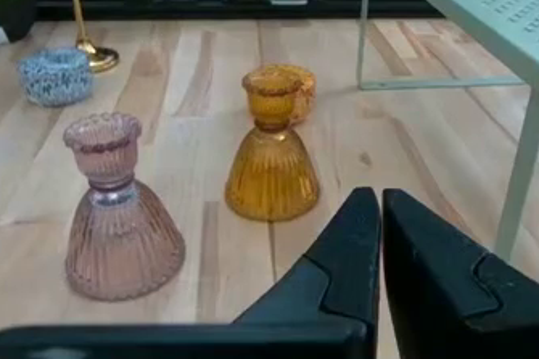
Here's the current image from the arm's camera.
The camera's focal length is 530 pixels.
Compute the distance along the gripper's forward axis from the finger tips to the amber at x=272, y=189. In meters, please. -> Close to 0.227 m.
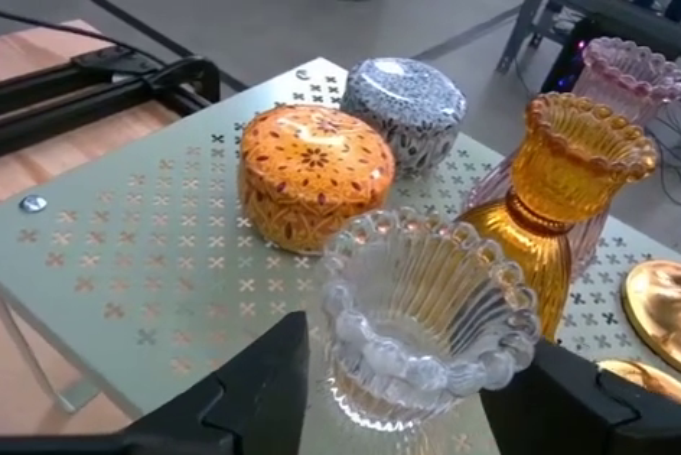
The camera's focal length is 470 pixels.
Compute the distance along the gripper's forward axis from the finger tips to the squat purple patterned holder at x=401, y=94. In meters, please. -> Close to 0.143 m.
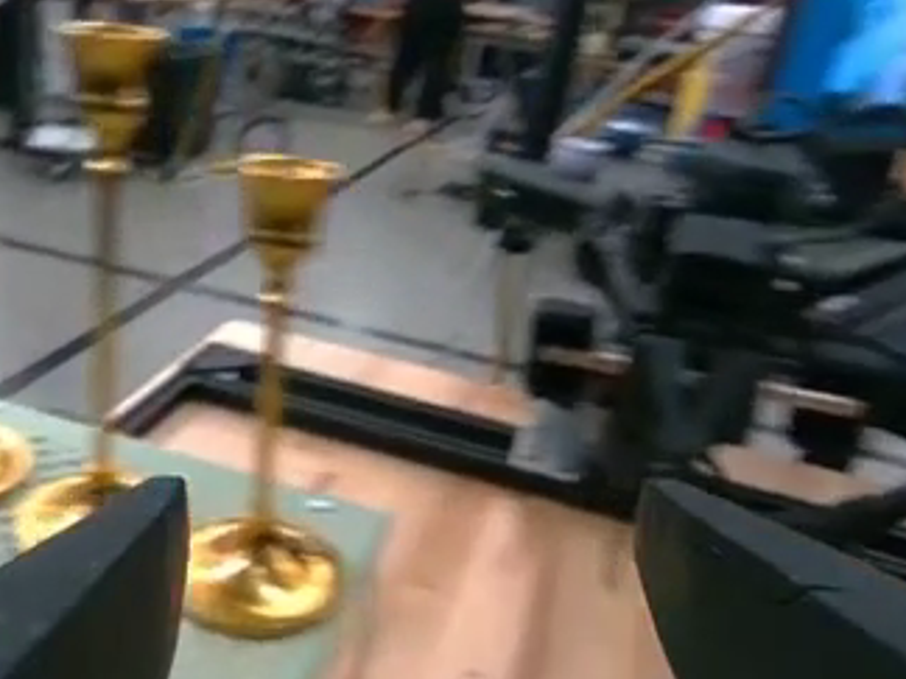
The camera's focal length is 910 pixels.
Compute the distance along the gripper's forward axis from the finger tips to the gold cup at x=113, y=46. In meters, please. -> Close to 0.197 m.
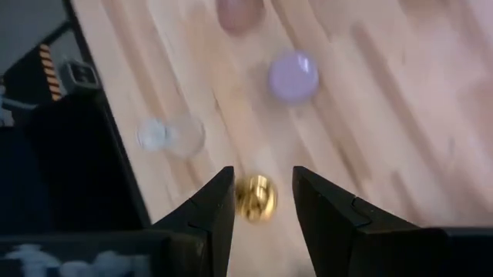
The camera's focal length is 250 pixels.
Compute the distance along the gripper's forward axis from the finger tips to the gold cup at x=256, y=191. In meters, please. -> Close to 0.210 m.
